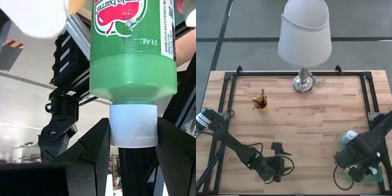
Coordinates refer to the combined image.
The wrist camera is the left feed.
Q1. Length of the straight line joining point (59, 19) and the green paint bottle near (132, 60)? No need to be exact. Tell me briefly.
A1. I get 0.04 meters.

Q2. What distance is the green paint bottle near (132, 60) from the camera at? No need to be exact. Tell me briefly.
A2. 0.08 meters from the camera.

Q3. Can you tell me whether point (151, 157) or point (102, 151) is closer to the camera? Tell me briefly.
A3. Point (102, 151), it seems.

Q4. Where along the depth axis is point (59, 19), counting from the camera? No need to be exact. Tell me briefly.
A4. Its depth is about 0.08 meters.

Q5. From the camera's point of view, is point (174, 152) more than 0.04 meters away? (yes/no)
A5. Yes

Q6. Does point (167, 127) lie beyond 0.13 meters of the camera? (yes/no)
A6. No

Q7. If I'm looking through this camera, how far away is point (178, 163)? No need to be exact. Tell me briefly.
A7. Approximately 0.07 meters.

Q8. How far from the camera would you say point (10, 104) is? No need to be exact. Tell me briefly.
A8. It's roughly 2.67 meters from the lens.

